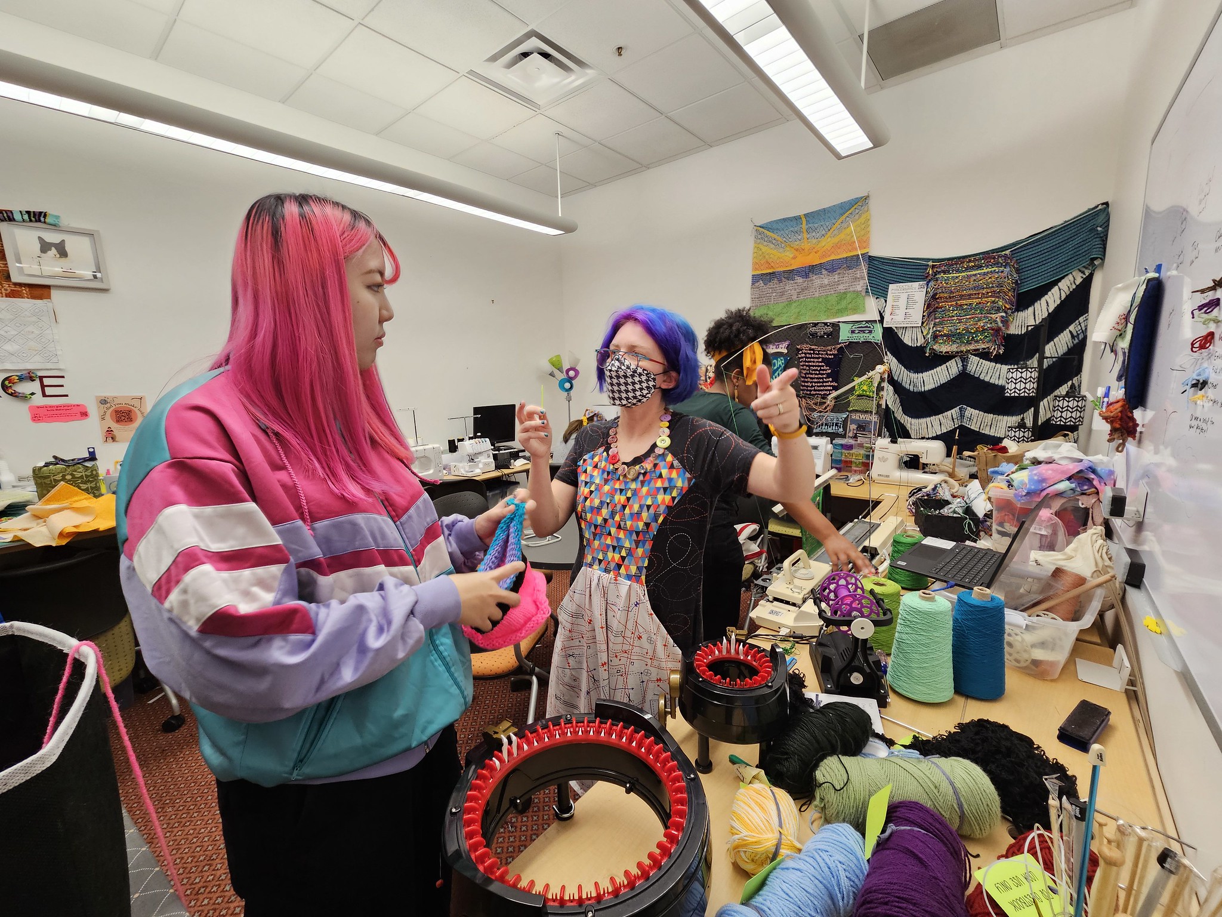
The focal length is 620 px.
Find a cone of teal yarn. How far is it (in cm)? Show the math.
Location: (979, 645)
Edge pixels: (978, 588), (981, 699)
Size in the image = √((981 − 978)² + (699 − 588)²) = 111 px
Real size ≈ 17.1 cm
Depth = focal length × real size ÷ size in the image = 620 × 17.1 ÷ 111 = 95.5 cm
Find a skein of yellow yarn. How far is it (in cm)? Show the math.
Location: (761, 827)
Edge pixels: (754, 874), (768, 785)
Size in the image = √((768 − 754)² + (874 − 785)²) = 90 px
Real size ≈ 9.9 cm
Depth = focal length × real size ÷ size in the image = 620 × 9.9 ÷ 90 = 68.2 cm
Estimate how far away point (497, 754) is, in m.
0.642
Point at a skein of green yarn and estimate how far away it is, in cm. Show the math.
Location: (908, 785)
Edge pixels: (815, 780), (999, 800)
Size in the image = √((999 − 815)² + (800 − 780)²) = 185 px
Real size ≈ 21.1 cm
Depth = focal length × real size ÷ size in the image = 620 × 21.1 ÷ 185 = 70.7 cm
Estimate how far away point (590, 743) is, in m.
0.660
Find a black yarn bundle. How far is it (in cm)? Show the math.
Location: (1003, 767)
Edge pixels: (918, 737), (1077, 794)
Size in the image = √((1077 − 918)² + (794 − 737)²) = 169 px
Real size ≈ 20.5 cm
Depth = focal length × real size ÷ size in the image = 620 × 20.5 ÷ 169 = 75.2 cm
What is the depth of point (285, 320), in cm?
67.8
